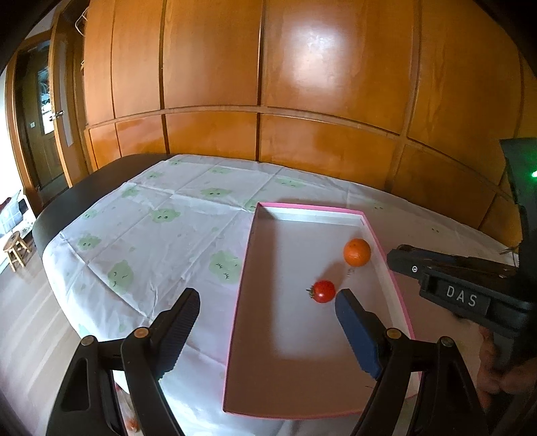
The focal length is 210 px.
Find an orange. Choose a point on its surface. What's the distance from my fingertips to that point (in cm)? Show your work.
Where the fingertips would meet: at (266, 287), depth: about 13.1 cm
Orange: at (357, 252), depth: about 25.1 cm
Ahead = object depth - fingertip depth = 25.1 - 13.1 = 12.0 cm
Right of the fingertips: about 11.9 cm
Down from the fingertips: about -1.1 cm
Straight-line distance = sqrt(ahead^2 + right^2 + down^2) = sqrt(12.0^2 + 11.9^2 + (-1.1)^2) = 16.9 cm
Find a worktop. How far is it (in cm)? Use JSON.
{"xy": [151, 241], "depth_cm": 29.6}
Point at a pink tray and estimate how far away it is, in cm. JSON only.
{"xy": [242, 285], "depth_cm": 21.7}
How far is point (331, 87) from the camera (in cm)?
38.3
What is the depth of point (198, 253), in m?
0.283
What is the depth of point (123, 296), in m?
0.212
